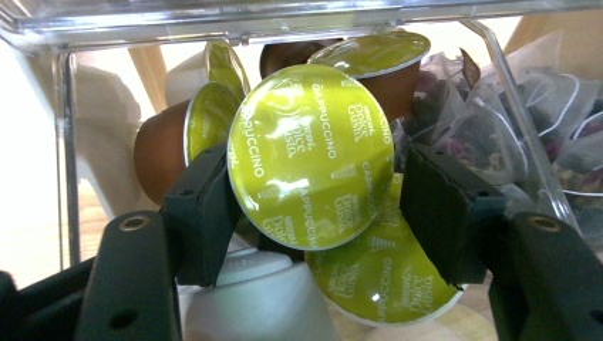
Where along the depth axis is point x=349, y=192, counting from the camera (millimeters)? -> 79 mm.
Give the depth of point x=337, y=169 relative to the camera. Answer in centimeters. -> 7.7 cm.
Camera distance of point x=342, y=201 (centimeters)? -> 8.1 cm.
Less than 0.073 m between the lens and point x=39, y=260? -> Nope.
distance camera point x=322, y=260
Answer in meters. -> 0.101 m.
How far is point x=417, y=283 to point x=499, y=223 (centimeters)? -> 3.5 cm.
